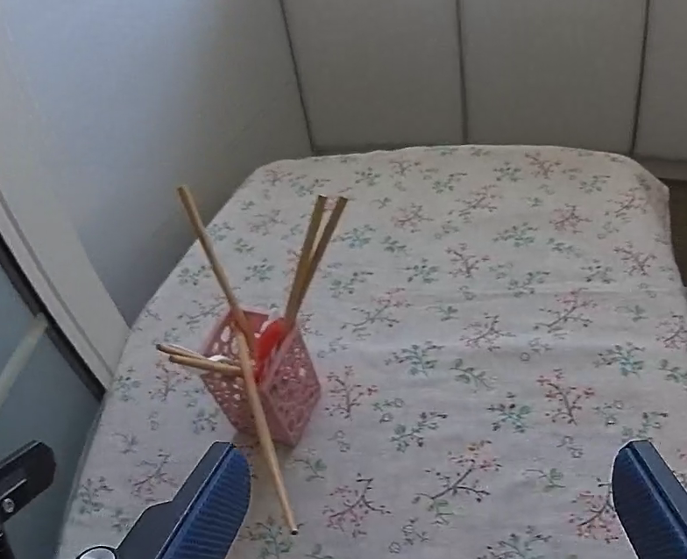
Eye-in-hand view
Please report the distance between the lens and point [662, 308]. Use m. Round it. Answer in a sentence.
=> The distance from the camera to point [662, 308] is 0.50 m.
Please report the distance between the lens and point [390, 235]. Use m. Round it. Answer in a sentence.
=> The distance from the camera to point [390, 235] is 0.67 m.
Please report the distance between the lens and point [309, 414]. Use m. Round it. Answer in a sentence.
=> The distance from the camera to point [309, 414] is 0.49 m.
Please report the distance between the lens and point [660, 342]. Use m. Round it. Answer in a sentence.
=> The distance from the camera to point [660, 342] is 0.46 m.
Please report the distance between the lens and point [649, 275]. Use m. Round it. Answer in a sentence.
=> The distance from the camera to point [649, 275] is 0.53 m.
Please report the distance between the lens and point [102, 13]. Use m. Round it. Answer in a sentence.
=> The distance from the camera to point [102, 13] is 0.65 m.
